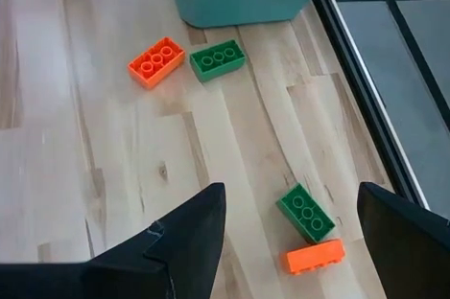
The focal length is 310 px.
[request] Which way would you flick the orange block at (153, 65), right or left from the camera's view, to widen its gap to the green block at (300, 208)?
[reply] left
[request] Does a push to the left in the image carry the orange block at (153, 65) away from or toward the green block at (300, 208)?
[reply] away from
